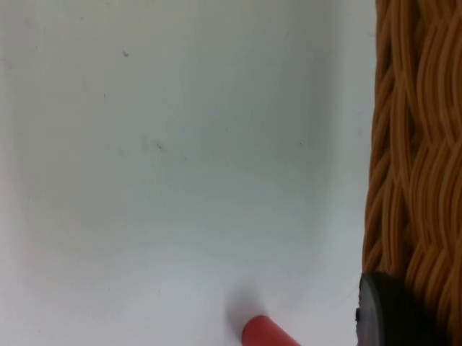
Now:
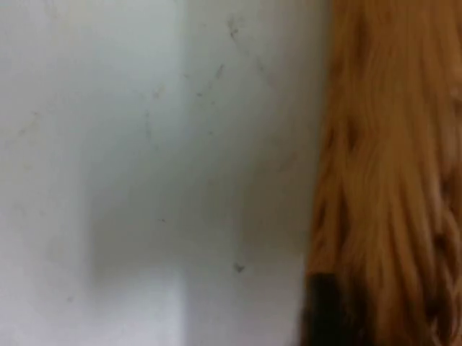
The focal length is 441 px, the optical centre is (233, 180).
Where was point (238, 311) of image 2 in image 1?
[123, 77]
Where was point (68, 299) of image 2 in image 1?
[35, 46]
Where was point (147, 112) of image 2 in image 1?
out of view
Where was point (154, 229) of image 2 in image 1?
[77, 21]
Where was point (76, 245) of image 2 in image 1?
[39, 21]
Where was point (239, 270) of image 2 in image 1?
[123, 54]
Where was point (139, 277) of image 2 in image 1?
[69, 44]
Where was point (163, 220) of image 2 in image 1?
[81, 18]
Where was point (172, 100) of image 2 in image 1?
out of view
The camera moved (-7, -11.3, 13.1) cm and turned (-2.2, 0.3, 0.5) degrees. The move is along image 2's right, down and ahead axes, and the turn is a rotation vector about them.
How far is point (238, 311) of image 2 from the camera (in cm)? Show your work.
Match in image 1: (123, 77)
Lens distortion: small
Without the rotation = (123, 77) rotated by (2.2, -0.3, -0.5) degrees = (118, 60)
Shift in y = 60 - 311 = -251 px
Pixels from centre = 60 - 180 = -120 px
Depth = (focal length · move down - pixels from centre · move ahead) / shift = (441 · (-11.3) - (-120) · 13.1) / (-251) = (-4983.3 - (-1572)) / (-251) = -3411.3 / (-251) = 13.6 cm
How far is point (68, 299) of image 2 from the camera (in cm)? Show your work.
Match in image 1: (35, 46)
Lens distortion: small
Without the rotation = (35, 46) rotated by (2.2, -0.3, -0.5) degrees = (28, 29)
Shift in y = 29 - 299 = -270 px
Pixels from centre = 29 - 180 = -151 px
Depth = (focal length · move down - pixels from centre · move ahead) / shift = (441 · (-11.3) - (-151) · 13.1) / (-270) = (-4983.3 - (-1978.1)) / (-270) = -3005.2 / (-270) = 11.1 cm
